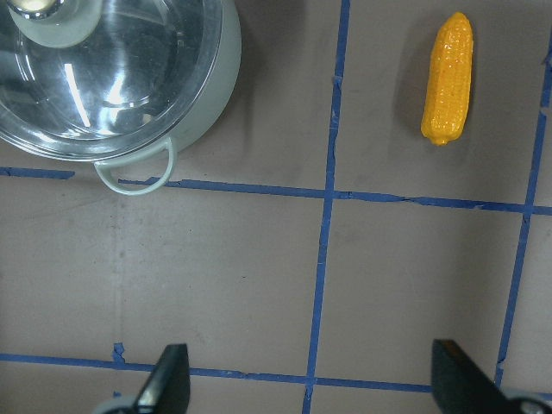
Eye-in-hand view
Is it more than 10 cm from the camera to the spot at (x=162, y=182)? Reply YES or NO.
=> YES.
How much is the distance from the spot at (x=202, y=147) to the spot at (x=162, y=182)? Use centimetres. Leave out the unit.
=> 12.4
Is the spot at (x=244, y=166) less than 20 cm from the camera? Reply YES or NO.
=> NO.
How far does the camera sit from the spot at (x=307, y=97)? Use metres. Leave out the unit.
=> 0.453
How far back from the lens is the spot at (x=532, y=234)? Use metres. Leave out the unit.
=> 0.472
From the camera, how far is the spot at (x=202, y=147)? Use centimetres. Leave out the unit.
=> 46.2
